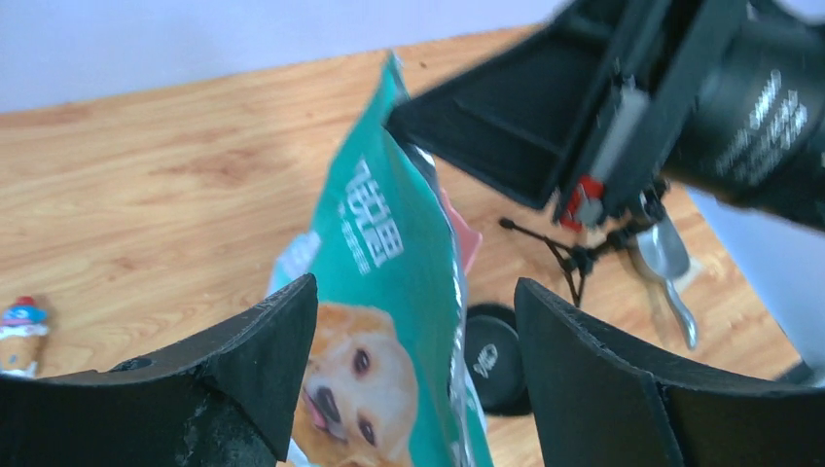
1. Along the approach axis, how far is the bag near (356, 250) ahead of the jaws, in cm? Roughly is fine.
6 centimeters
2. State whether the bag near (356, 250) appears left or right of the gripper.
Left
